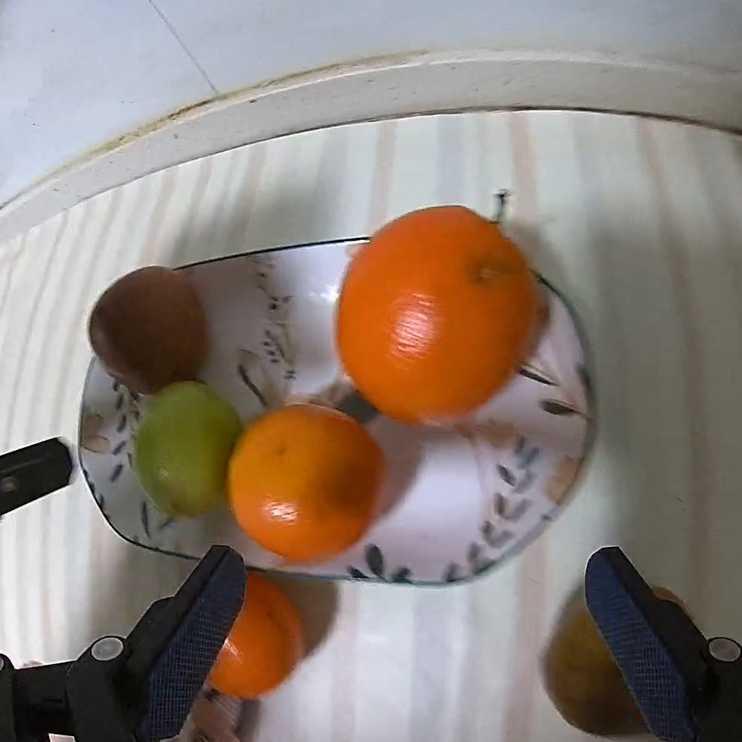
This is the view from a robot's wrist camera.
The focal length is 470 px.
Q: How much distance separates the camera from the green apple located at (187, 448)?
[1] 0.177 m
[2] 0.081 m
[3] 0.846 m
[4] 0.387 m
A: [1] 0.177 m
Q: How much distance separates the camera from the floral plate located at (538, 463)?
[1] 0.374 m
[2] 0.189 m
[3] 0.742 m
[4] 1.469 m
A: [2] 0.189 m
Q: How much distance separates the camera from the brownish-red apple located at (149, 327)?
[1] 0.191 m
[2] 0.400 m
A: [1] 0.191 m
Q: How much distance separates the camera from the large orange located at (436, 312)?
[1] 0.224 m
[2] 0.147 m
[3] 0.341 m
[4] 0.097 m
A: [2] 0.147 m
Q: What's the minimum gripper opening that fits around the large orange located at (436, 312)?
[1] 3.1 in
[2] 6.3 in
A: [1] 3.1 in
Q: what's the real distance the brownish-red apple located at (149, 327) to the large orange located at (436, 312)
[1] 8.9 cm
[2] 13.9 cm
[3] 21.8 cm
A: [2] 13.9 cm
